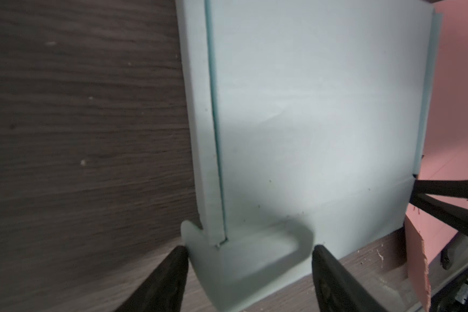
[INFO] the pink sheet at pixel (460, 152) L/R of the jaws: Right
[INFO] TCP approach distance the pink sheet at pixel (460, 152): 166 millimeters
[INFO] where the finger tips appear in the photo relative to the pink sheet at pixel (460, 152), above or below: Below
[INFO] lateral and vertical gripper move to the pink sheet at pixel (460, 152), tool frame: 308 millimeters right / 27 millimeters down
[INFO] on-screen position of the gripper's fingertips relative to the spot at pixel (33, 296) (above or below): Above
